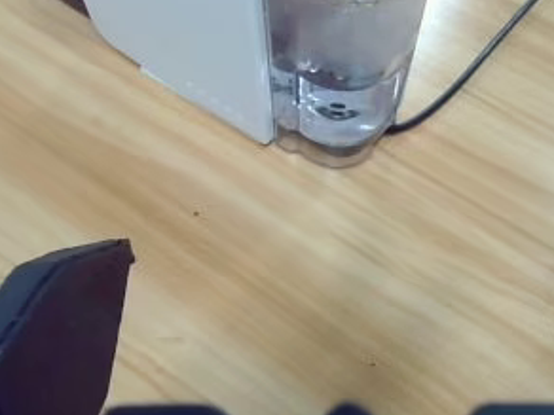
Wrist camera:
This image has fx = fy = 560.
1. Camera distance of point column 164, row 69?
approximately 44.5 centimetres
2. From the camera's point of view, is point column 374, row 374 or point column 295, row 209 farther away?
point column 295, row 209
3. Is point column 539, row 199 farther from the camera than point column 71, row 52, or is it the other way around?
point column 71, row 52
